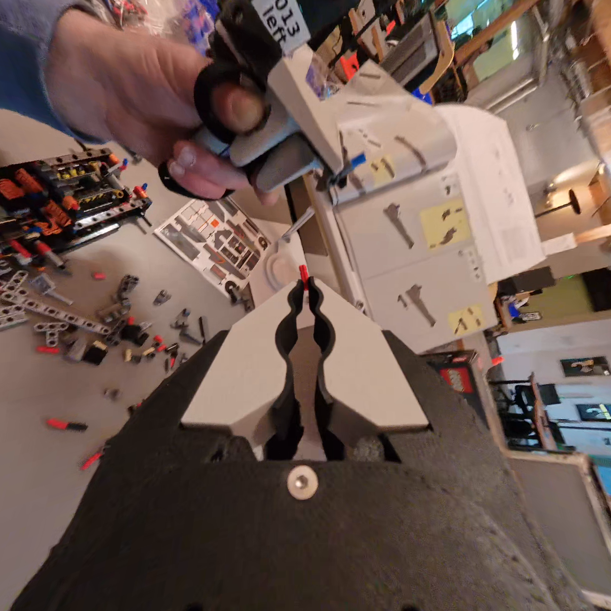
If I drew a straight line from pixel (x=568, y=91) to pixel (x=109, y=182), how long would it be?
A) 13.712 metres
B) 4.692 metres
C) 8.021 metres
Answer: C
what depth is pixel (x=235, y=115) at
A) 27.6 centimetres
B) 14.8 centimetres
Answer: B
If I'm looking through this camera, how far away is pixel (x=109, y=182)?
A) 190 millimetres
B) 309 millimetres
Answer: B
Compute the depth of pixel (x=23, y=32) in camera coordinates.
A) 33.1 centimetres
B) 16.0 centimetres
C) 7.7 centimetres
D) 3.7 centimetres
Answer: B
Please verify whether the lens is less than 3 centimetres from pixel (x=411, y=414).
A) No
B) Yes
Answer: A
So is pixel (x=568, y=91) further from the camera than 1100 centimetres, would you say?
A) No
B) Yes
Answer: A
